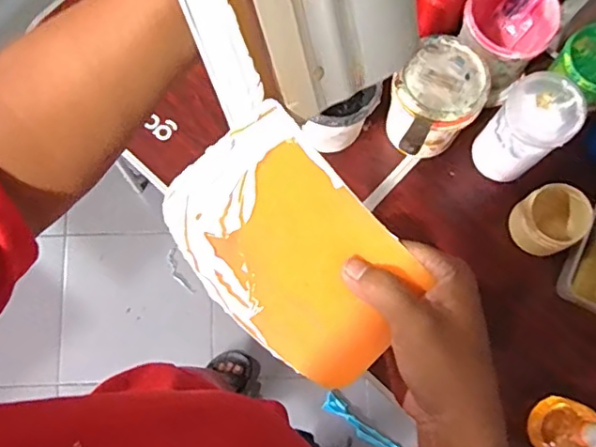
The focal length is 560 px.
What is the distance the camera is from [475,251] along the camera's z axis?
2.723 ft

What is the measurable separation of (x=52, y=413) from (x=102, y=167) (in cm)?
15.1

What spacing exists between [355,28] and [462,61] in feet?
1.689

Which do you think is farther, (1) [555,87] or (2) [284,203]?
(1) [555,87]

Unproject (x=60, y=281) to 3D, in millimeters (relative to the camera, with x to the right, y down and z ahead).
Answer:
(-622, 152, 1437)

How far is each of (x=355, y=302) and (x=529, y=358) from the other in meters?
0.572

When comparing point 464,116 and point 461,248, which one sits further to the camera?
point 461,248

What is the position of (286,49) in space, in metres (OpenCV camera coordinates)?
(-0.006, -0.091, 0.301)

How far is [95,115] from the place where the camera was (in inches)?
12.38

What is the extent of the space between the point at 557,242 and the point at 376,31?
0.580 m

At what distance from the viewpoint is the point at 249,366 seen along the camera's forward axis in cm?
140.6

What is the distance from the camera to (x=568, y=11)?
1.009 meters

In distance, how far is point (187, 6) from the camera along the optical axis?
0.865ft

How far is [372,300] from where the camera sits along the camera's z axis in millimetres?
299

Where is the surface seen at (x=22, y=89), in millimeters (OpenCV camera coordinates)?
(-151, -72, 307)

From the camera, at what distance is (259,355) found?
1450 mm

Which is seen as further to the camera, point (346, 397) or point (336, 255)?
point (346, 397)

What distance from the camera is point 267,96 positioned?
31.0 centimetres

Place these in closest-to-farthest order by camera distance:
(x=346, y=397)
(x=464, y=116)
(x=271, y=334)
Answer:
(x=271, y=334), (x=464, y=116), (x=346, y=397)

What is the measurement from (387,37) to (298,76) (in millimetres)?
58

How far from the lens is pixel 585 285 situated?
0.792 metres

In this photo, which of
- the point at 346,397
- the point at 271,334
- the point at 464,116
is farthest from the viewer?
the point at 346,397

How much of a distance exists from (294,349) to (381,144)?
2.005 feet
